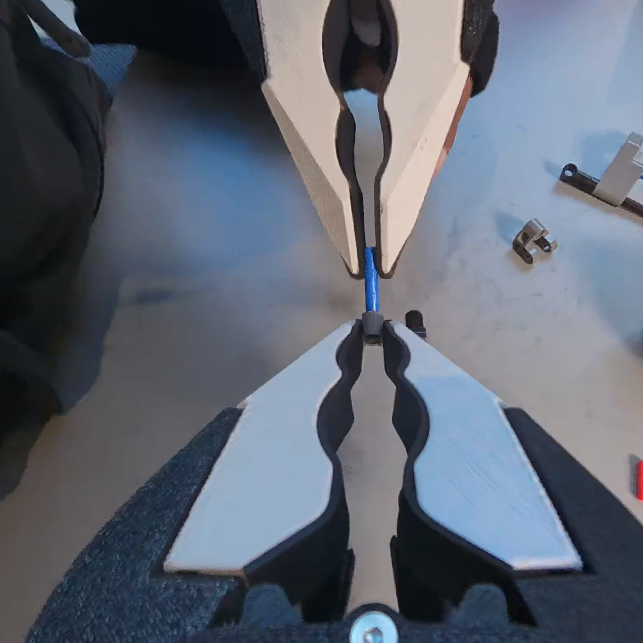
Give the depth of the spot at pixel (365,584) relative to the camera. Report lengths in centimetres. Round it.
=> 15 cm
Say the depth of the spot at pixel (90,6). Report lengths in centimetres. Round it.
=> 31 cm
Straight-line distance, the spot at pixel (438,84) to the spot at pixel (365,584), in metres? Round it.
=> 0.17 m
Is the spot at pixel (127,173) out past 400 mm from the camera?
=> no
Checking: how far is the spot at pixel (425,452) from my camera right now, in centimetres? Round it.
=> 8 cm
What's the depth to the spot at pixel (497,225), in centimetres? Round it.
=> 22 cm
